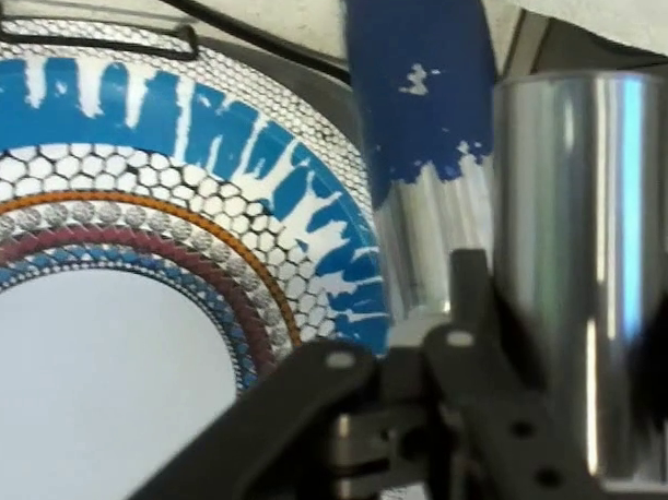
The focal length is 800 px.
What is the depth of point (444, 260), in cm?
34.7
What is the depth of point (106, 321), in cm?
44.5
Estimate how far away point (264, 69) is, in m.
0.47
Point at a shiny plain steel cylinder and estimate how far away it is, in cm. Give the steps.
Pixel: (578, 199)
Opposite edges: (495, 275), (659, 274)
Size in pixels = √((659 - 495)² + (275 - 274)²) = 164 px
True size ≈ 2.8 cm
Distance = focal length · true size / size in pixels = 800 · 2.8 / 164 = 13.7 cm
